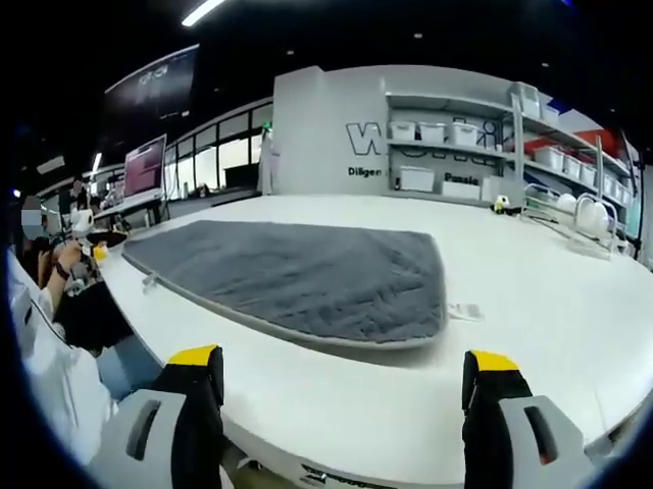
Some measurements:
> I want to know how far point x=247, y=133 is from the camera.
352 cm from the camera.
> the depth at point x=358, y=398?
Approximately 11 cm.
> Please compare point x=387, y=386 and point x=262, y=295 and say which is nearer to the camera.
Point x=387, y=386 is closer to the camera.
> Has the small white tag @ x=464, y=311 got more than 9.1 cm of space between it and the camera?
Yes
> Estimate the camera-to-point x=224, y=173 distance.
The camera is 390 cm from point x=224, y=173.
